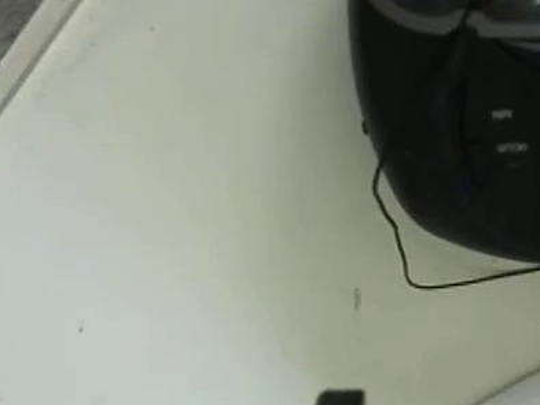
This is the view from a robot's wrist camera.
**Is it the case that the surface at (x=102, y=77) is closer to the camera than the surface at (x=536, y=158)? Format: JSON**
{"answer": false}

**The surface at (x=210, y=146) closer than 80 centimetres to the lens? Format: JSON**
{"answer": true}

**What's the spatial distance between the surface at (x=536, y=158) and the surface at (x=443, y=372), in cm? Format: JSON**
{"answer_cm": 13.4}

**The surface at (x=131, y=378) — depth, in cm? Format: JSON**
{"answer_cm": 38.1}

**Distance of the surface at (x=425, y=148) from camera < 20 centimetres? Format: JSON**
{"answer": false}

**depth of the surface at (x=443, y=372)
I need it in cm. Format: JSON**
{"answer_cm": 37.1}

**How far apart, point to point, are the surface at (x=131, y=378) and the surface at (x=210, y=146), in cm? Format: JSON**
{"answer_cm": 10.7}

